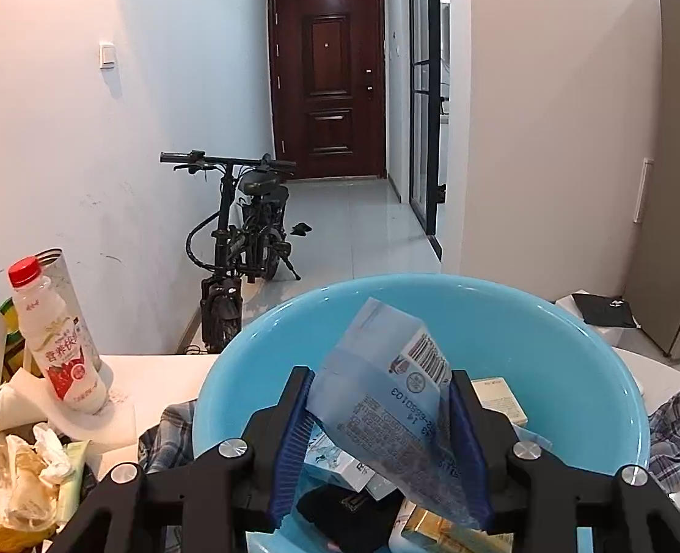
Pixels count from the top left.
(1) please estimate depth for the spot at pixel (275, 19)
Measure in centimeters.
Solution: I'd say 311.0 cm.
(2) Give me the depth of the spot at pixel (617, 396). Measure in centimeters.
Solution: Roughly 19.3 cm from the viewpoint.
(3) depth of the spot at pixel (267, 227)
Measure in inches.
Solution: The camera is 69.2 in from the spot at pixel (267, 227).
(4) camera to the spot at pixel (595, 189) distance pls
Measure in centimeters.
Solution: 133.2 cm or so.
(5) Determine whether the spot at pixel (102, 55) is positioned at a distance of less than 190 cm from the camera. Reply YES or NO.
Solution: YES
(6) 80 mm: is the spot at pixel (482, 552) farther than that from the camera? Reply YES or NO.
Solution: YES
